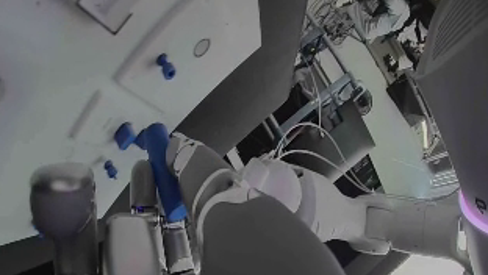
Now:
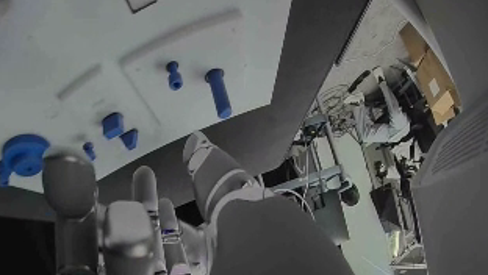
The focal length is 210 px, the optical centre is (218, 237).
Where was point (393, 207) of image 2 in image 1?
[413, 97]
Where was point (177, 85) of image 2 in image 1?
[171, 73]
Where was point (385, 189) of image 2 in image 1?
[401, 82]
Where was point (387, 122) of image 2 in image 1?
[385, 11]
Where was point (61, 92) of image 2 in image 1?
[72, 131]
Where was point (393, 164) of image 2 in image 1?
[403, 53]
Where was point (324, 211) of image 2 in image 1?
[343, 125]
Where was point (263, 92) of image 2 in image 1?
[251, 40]
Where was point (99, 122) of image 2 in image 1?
[112, 139]
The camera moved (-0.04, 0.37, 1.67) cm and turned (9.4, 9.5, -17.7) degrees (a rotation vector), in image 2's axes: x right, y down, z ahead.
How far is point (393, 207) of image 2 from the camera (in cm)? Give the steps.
In image 1: (413, 97)
Lens distortion: too large to triangulate
Depth ≈ 224.3 cm
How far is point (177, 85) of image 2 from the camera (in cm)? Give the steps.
In image 1: (171, 73)
Lens distortion: too large to triangulate
Depth ≈ 17.3 cm
